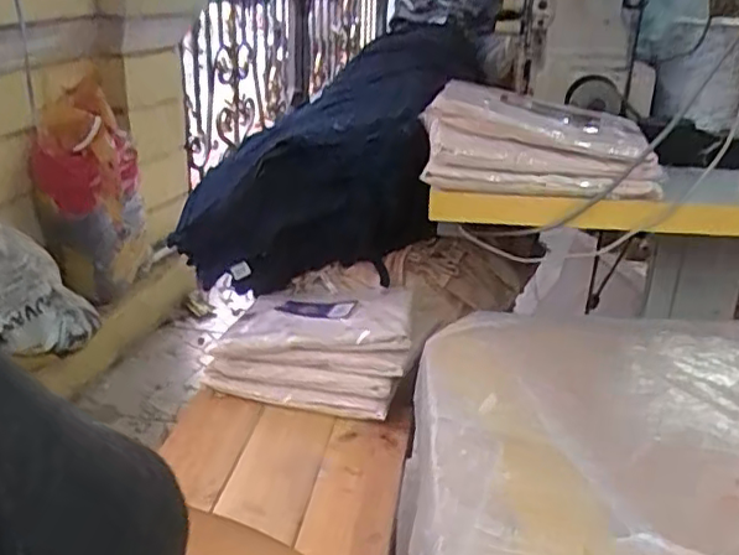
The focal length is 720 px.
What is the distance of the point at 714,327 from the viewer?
0.74 metres

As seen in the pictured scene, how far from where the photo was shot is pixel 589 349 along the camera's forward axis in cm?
71.4

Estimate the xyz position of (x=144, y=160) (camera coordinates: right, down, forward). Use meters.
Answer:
(-0.619, -0.321, 1.975)

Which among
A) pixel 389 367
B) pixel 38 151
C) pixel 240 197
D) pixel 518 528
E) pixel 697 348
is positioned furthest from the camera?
pixel 38 151

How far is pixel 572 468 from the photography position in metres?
0.54

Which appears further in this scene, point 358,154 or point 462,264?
point 462,264

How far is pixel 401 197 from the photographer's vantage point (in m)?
0.94

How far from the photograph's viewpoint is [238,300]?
205.6 centimetres

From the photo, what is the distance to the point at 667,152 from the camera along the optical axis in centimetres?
87.3

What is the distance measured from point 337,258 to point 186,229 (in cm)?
25.2

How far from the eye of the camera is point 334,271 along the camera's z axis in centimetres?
114.4

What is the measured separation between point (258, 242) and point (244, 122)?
70.42 inches

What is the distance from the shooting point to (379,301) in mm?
995

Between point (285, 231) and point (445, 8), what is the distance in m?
0.58

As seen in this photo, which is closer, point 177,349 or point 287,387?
point 287,387

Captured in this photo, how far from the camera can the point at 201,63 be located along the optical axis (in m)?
2.58

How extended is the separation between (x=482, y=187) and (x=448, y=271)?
305mm

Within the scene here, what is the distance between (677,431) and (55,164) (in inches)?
58.56

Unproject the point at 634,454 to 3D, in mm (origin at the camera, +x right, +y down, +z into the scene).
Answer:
(201, 134, 547)

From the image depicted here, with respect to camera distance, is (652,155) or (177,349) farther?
(177,349)

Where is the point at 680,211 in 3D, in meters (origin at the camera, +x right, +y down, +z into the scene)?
(0.328, -0.070, 0.758)

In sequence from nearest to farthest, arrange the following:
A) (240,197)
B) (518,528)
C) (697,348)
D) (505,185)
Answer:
(518,528), (697,348), (505,185), (240,197)

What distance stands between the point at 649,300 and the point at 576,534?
93.7 centimetres
